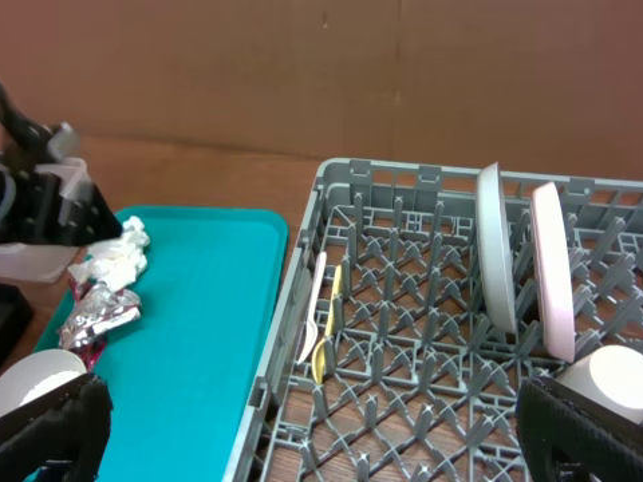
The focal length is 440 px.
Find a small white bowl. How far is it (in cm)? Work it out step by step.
Position in the image: (50, 362)
Edge pixels: (14, 364), (29, 393)
Size in pixels = sqrt((29 - 14)^2 + (393 - 364)^2) = 33 px
Actual size ≈ 4.0 cm
Distance = focal length * actual size / size in pixels = 440 * 4.0 / 33 = 53.3 cm
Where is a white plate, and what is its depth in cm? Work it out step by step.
Position in the image: (493, 232)
Edge pixels: (485, 169), (503, 330)
Size in pixels = sqrt((503 - 485)^2 + (330 - 169)^2) = 162 px
Actual size ≈ 15.8 cm
Distance = focal length * actual size / size in pixels = 440 * 15.8 / 162 = 42.9 cm
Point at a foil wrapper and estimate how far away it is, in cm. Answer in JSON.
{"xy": [106, 308], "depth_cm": 57.1}
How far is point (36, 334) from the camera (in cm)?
59.3
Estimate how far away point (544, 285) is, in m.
0.377
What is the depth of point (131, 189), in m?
0.763
